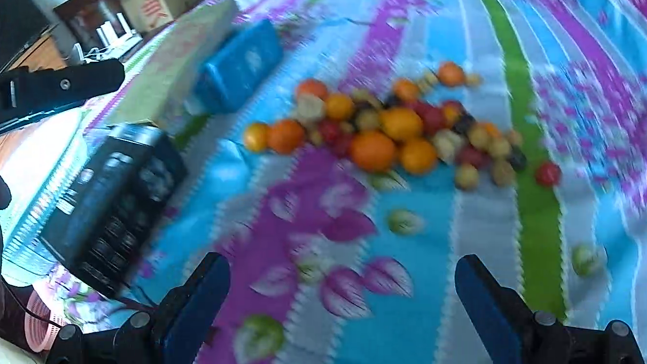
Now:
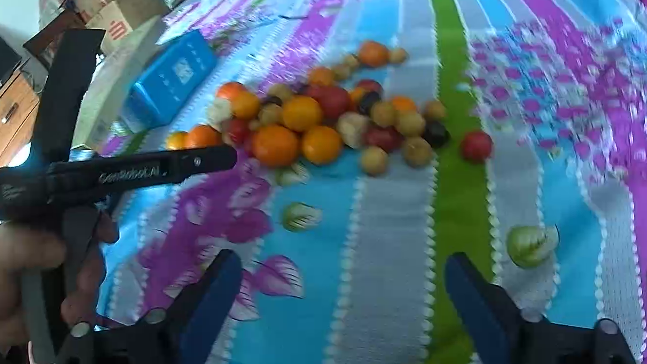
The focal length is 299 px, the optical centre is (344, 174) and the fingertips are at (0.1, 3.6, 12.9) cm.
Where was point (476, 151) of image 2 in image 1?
[549, 179]
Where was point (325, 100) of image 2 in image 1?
[425, 116]
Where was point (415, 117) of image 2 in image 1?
[504, 143]
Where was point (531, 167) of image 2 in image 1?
[588, 197]
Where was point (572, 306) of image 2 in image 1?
[615, 311]
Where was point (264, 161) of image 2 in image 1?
[360, 164]
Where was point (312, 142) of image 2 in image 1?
[414, 153]
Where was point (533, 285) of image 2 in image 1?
[589, 292]
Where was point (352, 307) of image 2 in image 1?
[457, 305]
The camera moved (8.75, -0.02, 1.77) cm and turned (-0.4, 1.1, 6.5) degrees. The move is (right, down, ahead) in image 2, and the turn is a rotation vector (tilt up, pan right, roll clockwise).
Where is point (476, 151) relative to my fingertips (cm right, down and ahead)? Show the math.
Match in image 1: (549, 179)
Lens distortion: too large to triangulate
Depth by eye ≈ 23.0 cm
Right of the camera ≈ 11.0 cm
Down from the camera ≈ -1.9 cm
Offset = (right, down, depth) − fingertips = (11.0, -1.9, 23.0) − (0.1, 3.6, 12.9) = (10.9, -5.5, 10.1) cm
Would closing now pinch that exact spot? no
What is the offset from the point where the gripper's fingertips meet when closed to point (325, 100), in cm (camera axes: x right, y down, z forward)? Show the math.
Match in image 1: (425, 116)
Lens distortion: small
Without the rotation = (425, 116) rotated by (0.4, -1.1, -6.5) degrees = (412, 106)
Shift in x = 412 − 325 = 87 px
Pixels from centre = 412 − 344 = 68 px
Depth = (focal length × move right − pixels from centre × move ahead) ÷ shift = (299 × 8.75 − 68 × 1.77) ÷ 87 = (2616.25 − 120.36) ÷ 87 = 2495.89 ÷ 87 = 28.7 cm
Right of the camera ≈ -1.8 cm
Down from the camera ≈ -7.3 cm
Offset = (right, down, depth) − fingertips = (-1.8, -7.3, 28.7) − (0.1, 3.6, 12.9) = (-1.9, -10.9, 15.8) cm
Would closing now pinch that exact spot? no
